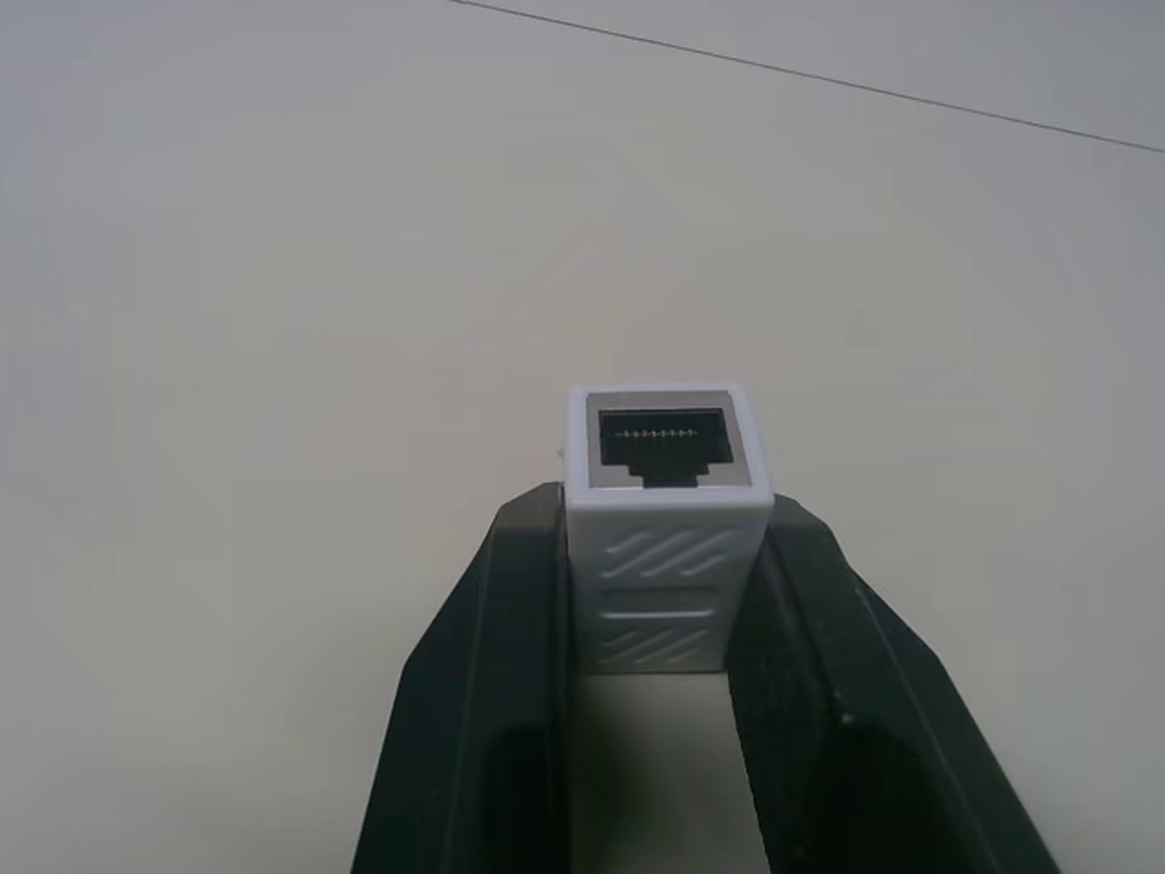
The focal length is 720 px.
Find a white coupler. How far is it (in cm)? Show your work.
Location: (659, 528)
Opposite edges: (568, 528), (765, 528)
Apparent size = 765 − 568 = 197 px
Actual size ≈ 2.0 cm
Depth = focal length × actual size / apparent size = 720 × 2.0 / 197 = 7.3 cm
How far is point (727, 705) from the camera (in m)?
0.09
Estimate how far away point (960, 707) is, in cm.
6.0
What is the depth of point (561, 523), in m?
0.08
